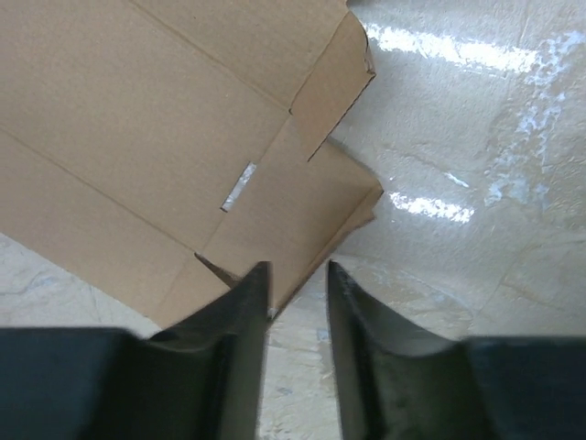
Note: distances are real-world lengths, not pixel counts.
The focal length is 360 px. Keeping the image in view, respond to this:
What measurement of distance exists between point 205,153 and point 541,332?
0.663ft

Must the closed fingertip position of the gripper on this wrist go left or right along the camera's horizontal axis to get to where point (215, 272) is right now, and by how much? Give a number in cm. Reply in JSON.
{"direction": "left", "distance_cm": 4.6}

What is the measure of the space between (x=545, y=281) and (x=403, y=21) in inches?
5.69

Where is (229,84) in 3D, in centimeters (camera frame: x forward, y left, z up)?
(16.2, 3.2, 6.4)

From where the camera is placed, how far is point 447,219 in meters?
0.18

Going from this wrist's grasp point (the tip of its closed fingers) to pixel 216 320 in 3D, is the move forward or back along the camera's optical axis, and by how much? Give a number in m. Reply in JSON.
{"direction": "back", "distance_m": 0.064}

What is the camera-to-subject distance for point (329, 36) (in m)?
0.15

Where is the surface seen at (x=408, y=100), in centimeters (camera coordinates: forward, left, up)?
(15.6, -4.7, 5.5)

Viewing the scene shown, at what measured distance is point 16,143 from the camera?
0.606ft

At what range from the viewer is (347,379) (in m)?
0.08

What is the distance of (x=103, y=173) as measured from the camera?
18.6 cm

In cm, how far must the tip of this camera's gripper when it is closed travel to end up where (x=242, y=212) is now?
5.3

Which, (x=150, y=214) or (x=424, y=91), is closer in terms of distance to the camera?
(x=424, y=91)

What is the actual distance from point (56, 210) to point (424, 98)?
199 millimetres

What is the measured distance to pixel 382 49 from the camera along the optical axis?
0.492 ft

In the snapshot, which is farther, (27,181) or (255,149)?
(27,181)

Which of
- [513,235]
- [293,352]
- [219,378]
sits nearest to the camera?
[219,378]

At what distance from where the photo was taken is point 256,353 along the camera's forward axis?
0.327ft

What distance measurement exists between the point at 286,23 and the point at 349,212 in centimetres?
8.9

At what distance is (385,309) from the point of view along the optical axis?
93mm

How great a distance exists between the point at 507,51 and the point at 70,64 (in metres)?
0.19

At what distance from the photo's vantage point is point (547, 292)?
185 mm

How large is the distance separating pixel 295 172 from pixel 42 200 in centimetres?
14.1

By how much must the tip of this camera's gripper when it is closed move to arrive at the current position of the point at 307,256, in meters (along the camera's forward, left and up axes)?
(0.043, -0.005, 0.002)

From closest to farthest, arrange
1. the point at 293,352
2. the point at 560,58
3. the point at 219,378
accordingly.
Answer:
the point at 219,378, the point at 560,58, the point at 293,352

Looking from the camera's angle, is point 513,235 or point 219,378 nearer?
point 219,378

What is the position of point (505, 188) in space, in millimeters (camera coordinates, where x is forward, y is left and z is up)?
(166, -96, 17)
